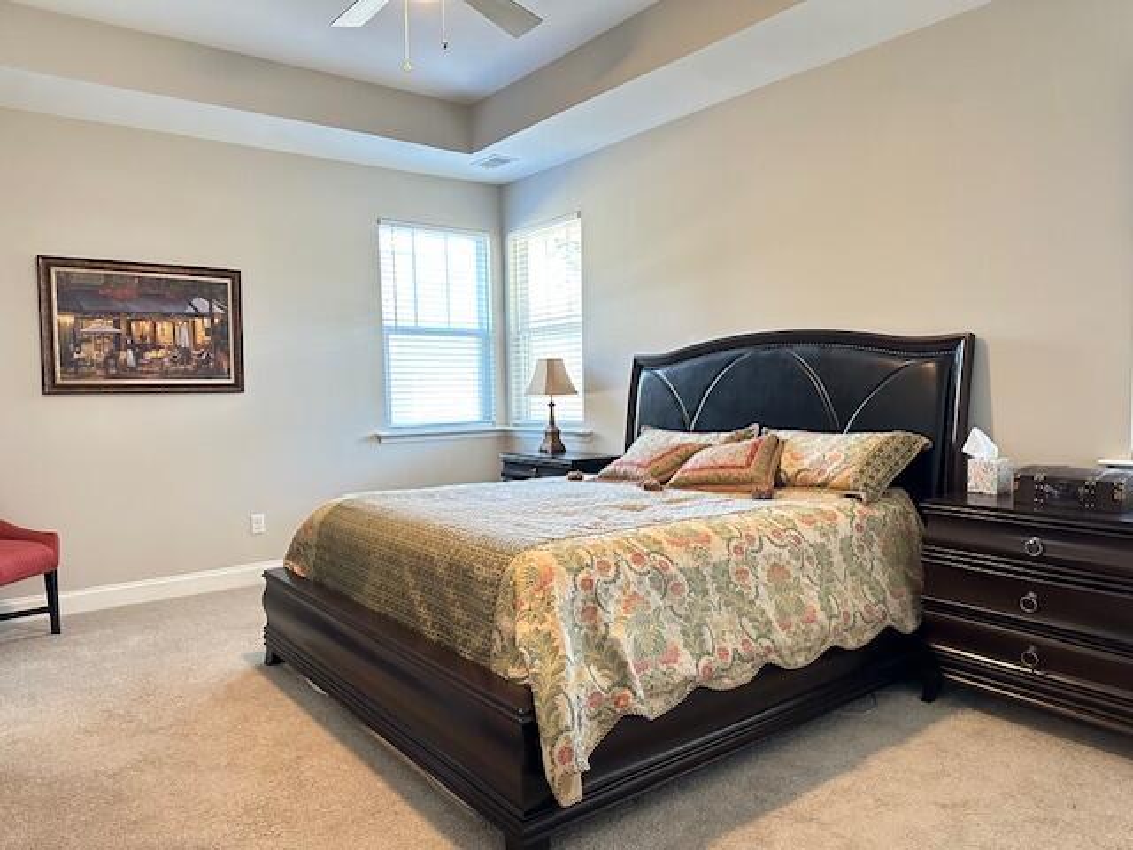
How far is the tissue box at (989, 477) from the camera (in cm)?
296.3
